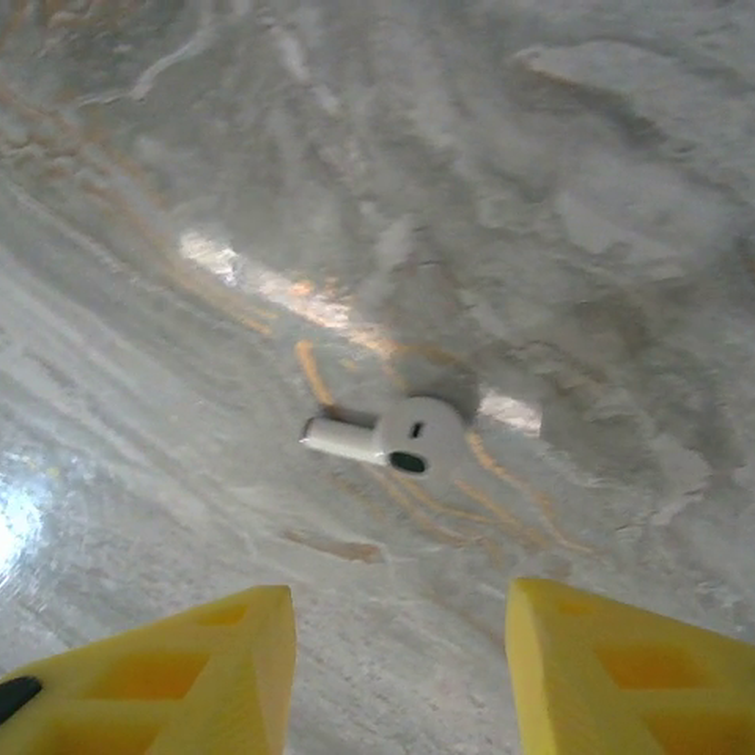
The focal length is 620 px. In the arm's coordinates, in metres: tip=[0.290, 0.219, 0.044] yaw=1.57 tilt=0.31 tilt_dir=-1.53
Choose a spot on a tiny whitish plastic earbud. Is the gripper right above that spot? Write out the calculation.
Tiny whitish plastic earbud: at (417, 439)
Spot straight below the gripper: (447, 491)
Offset right in the picture ≈ -0.002 m
Offset up in the picture ≈ 0.020 m
Picture right, in the arm's axes = (cos(yaw), sin(yaw)) = (cos(1.57), sin(1.57)) = (0.001, 1.000)
Picture up, in the arm's axes = (-sin(yaw), cos(yaw)) = (-1.000, 0.001)
Move = offset right × picture right + offset up × picture up = -0.002 × (0.001, 1.000) + 0.020 × (-1.000, 0.001) = (-0.020, -0.002) m
Goal = tip + move = (0.290, 0.219) + (-0.020, -0.002) = (0.270, 0.217) m
Length of the move = √((-0.020)² + (-0.002)²) = 0.02010 m
Lined up (within 0.02 m)? 0.02010 ≥ 0.02, so no
